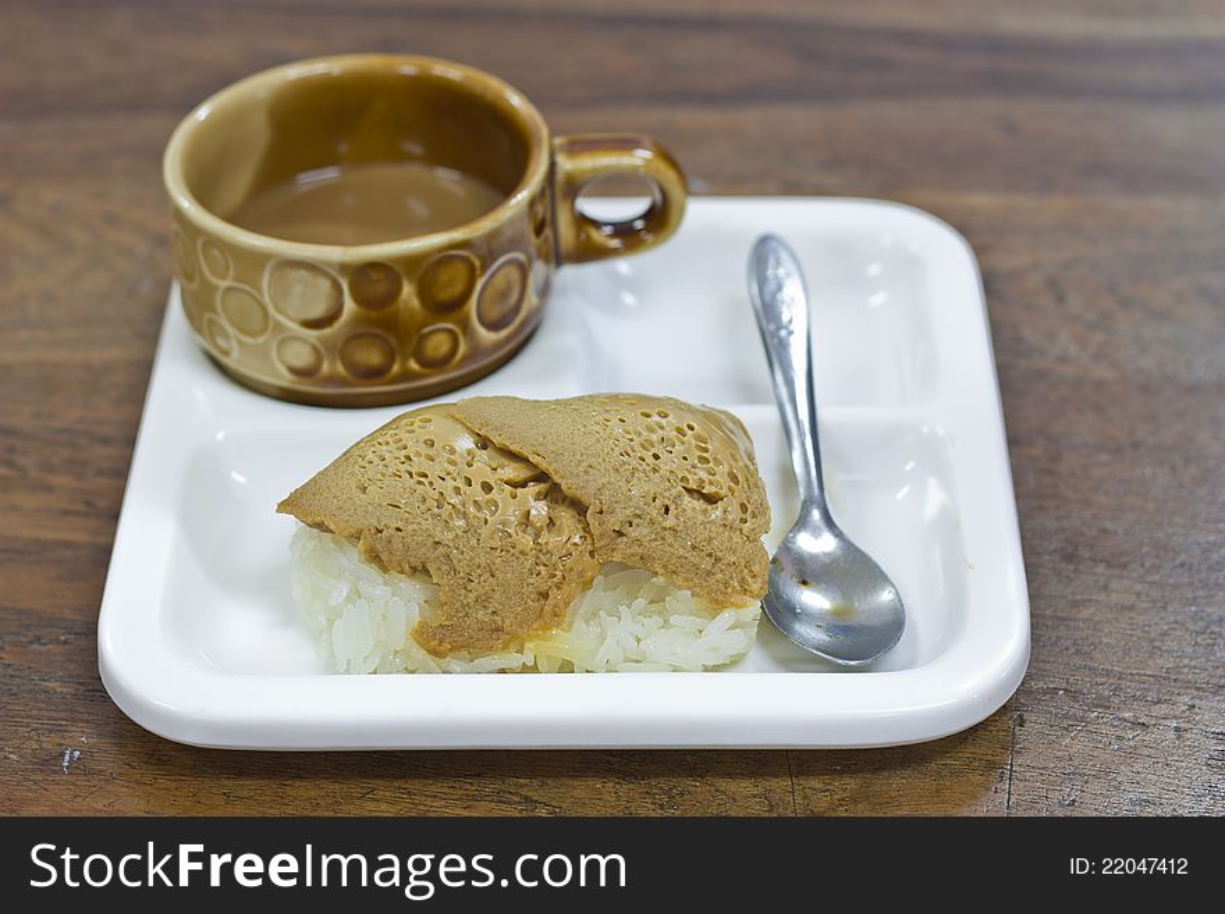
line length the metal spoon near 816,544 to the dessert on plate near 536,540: 6.9 centimetres
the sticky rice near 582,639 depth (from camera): 50.0 centimetres
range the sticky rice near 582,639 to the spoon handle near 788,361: 10.6 centimetres
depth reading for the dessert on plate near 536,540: 49.9 centimetres
